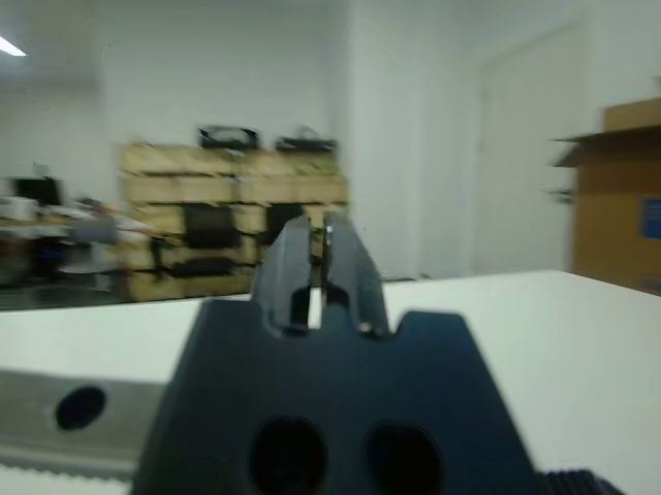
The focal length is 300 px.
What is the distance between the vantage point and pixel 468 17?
109.08 inches

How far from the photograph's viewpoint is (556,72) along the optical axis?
2058 millimetres

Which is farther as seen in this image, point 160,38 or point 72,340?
point 160,38

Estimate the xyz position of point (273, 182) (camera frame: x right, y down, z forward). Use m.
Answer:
(-0.398, -0.680, 3.091)

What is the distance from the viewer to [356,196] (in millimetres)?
2958

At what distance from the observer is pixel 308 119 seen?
10.893 feet

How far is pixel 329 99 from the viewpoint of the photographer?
3.233 metres

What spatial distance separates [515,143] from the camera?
2459 mm

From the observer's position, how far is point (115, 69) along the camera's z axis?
2.807m

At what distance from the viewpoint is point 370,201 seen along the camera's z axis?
2982mm

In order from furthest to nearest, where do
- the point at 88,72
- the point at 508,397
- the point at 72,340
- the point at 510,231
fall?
the point at 88,72, the point at 510,231, the point at 72,340, the point at 508,397

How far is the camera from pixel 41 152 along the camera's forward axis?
3.824 metres

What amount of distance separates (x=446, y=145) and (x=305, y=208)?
148.3cm

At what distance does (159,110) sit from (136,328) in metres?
3.077

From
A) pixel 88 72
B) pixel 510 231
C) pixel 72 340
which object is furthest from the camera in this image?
pixel 88 72

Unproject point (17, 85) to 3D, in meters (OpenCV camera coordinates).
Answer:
(-3.734, -2.075, 3.710)

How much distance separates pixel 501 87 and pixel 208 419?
3.267 m

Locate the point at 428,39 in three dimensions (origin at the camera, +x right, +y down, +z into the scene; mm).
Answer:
(1049, -1900, 2749)

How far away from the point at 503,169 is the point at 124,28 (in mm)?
3636

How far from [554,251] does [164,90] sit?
3.621 metres

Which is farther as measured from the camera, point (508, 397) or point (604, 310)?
point (604, 310)

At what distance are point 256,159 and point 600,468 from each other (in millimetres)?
3141

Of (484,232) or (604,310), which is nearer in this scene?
(604,310)
